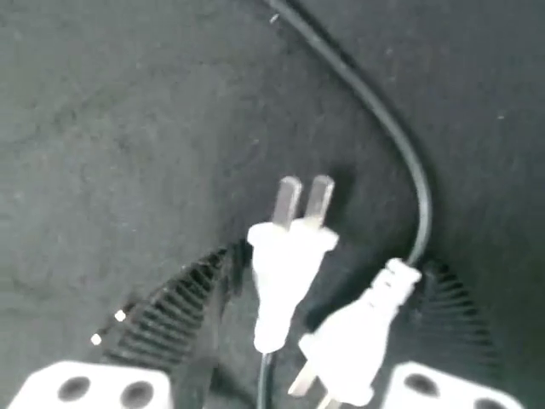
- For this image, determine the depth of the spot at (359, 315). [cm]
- It's about 10.3 cm away.
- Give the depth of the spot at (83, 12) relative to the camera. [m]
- I'd estimate 0.102 m.
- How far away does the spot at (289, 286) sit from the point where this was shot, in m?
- About 0.110 m from the camera.
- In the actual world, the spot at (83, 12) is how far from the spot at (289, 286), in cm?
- That's roughly 9.2 cm.
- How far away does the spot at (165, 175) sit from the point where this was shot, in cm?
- The camera is 11.0 cm from the spot at (165, 175).
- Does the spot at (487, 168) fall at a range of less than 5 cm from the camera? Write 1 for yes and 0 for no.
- 0
